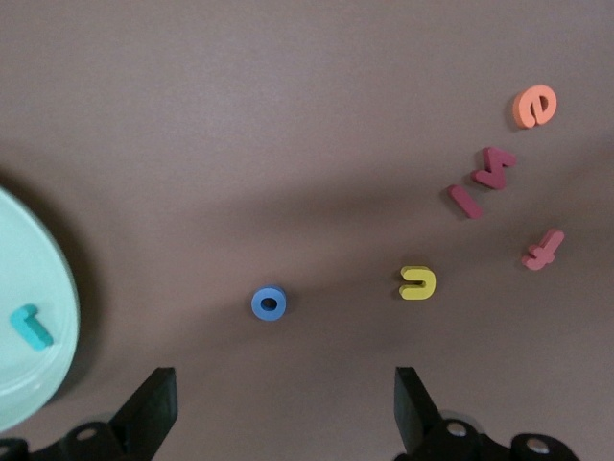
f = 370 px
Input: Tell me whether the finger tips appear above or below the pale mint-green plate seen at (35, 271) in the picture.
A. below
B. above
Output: A.
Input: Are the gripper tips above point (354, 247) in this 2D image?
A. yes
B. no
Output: B.
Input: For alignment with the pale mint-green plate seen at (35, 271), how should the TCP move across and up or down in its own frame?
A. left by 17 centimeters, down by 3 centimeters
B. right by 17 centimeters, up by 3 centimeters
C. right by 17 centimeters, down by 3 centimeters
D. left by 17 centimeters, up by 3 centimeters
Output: D.
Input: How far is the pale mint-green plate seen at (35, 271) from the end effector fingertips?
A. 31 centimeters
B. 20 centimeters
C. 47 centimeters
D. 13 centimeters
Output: B.
